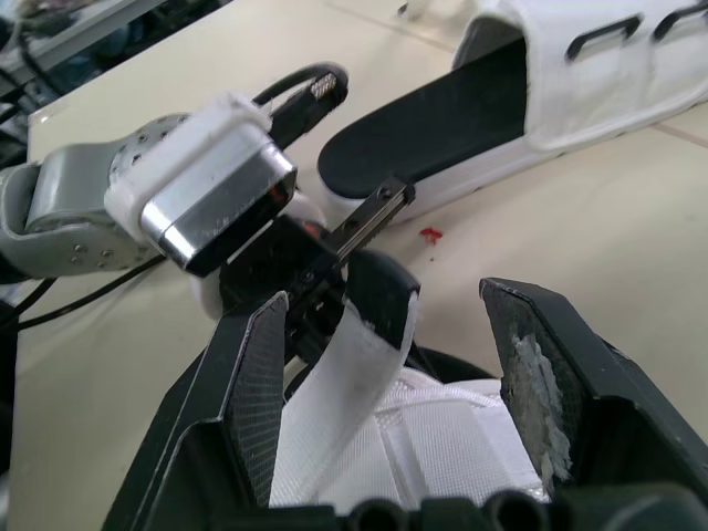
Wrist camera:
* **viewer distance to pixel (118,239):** 7.7 inches
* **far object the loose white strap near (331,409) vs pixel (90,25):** pixel (90,25)
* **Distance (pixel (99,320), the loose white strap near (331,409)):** 7.6 inches
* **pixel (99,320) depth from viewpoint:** 10.1 inches
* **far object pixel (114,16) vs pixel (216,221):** pixel (114,16)
